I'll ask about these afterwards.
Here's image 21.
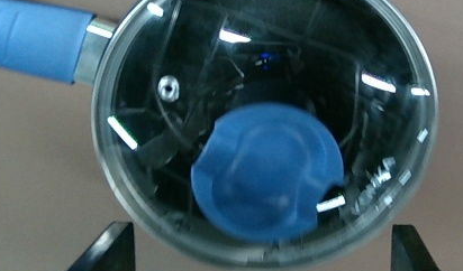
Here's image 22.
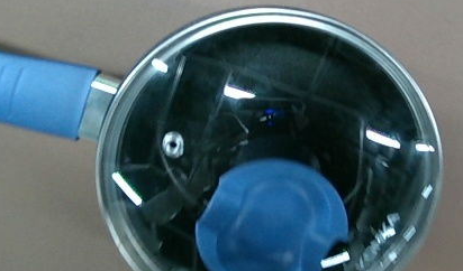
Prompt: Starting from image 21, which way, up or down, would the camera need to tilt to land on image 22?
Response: up

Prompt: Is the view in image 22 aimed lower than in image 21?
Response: no

